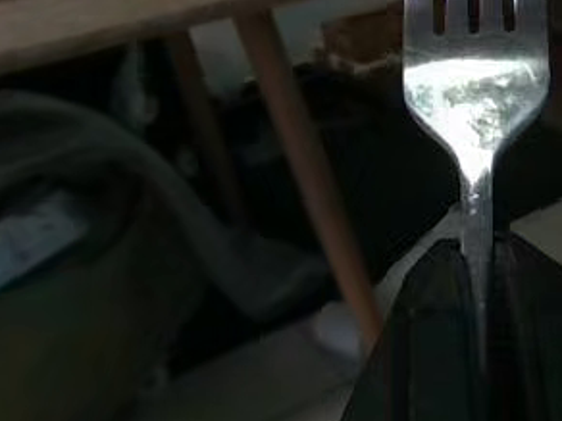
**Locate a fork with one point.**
x=474, y=35

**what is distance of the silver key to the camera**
I can't tell, because I don't see any silver key.

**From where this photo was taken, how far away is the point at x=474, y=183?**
11.0 centimeters

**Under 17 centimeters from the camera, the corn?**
This photo doesn't show any corn.

